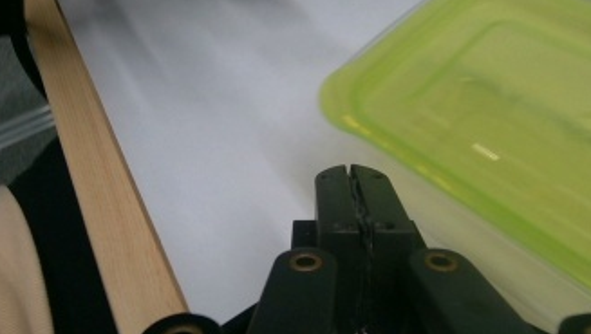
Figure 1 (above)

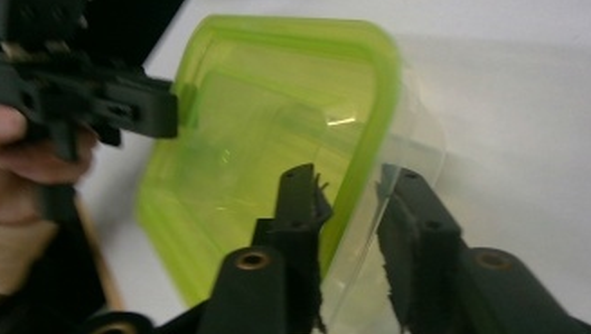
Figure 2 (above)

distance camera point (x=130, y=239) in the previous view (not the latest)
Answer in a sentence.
The photo places point (x=130, y=239) in the previous view (not the latest) at a depth of 0.180 m.
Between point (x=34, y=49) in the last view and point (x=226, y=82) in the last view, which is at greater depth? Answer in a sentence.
Of the two, point (x=34, y=49) in the last view and point (x=226, y=82) in the last view, the farther is point (x=34, y=49) in the last view.
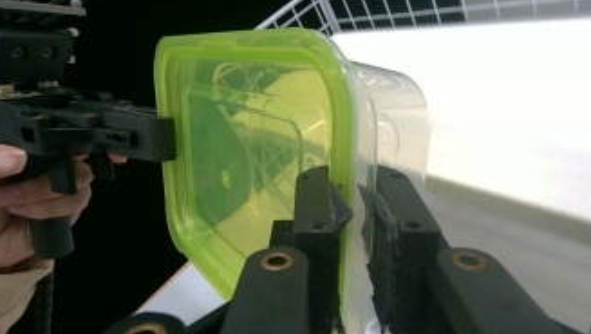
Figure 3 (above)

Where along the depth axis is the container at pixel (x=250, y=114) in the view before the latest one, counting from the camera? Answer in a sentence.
Looking through the camera, the container at pixel (x=250, y=114) in the view before the latest one is about 0.188 m away.
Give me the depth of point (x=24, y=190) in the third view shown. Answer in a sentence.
Looking through the camera, point (x=24, y=190) in the third view shown is about 0.247 m away.
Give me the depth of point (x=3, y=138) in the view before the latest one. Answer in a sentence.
The camera sees point (x=3, y=138) in the view before the latest one at a depth of 0.232 m.
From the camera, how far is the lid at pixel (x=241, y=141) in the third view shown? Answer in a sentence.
The depth of the lid at pixel (x=241, y=141) in the third view shown is 0.191 m.
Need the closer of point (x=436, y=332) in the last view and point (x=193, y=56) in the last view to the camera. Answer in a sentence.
Between point (x=436, y=332) in the last view and point (x=193, y=56) in the last view, the one closer to the camera is point (x=436, y=332) in the last view.
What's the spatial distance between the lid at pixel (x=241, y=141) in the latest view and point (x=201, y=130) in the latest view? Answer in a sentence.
The segment joining the lid at pixel (x=241, y=141) in the latest view and point (x=201, y=130) in the latest view has a length of 0.031 m.
